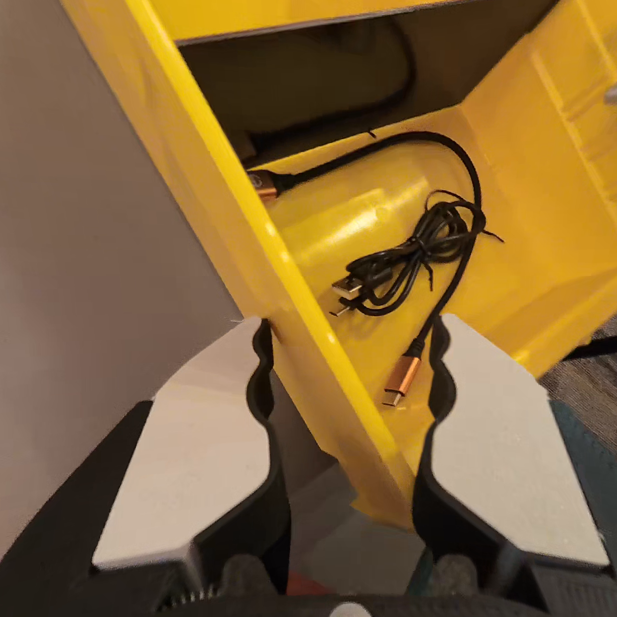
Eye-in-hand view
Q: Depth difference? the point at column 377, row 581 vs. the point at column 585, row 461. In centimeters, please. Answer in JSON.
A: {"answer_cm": 10.5}
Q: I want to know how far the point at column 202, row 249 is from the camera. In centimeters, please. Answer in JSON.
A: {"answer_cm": 19.1}
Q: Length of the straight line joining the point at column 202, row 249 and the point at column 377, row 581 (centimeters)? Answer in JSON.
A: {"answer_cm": 17.3}
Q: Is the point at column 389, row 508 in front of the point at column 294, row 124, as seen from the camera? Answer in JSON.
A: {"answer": true}
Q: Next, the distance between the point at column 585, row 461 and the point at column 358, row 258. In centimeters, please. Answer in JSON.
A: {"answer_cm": 15.4}
